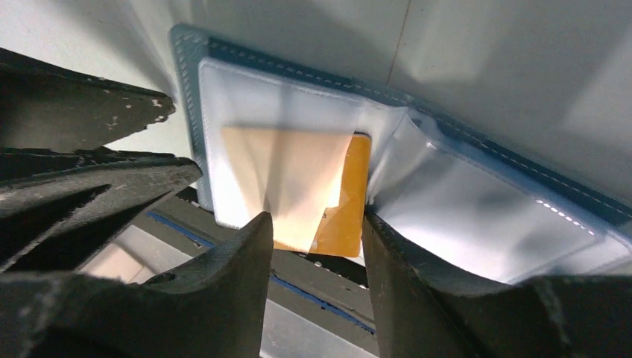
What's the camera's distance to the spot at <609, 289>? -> around 0.033 metres
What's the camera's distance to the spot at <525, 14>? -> around 0.071 metres
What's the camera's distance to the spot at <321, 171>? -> around 0.118 metres
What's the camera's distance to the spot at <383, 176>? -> around 0.116 metres
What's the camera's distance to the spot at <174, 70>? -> around 0.142 metres
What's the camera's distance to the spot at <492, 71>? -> around 0.082 metres
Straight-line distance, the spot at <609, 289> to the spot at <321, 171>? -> around 0.091 metres
